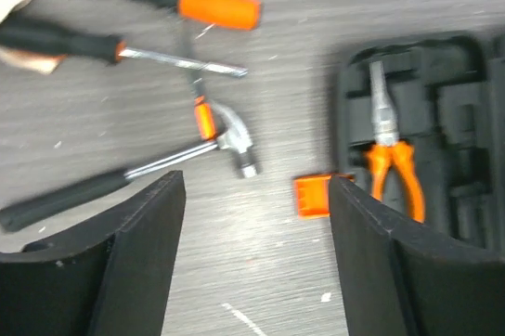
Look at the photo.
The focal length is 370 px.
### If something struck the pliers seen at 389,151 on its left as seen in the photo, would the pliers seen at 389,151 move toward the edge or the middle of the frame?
the edge

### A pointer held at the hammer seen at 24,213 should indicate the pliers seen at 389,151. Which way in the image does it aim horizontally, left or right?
right

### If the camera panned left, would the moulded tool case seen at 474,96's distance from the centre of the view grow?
yes

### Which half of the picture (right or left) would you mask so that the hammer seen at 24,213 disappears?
left

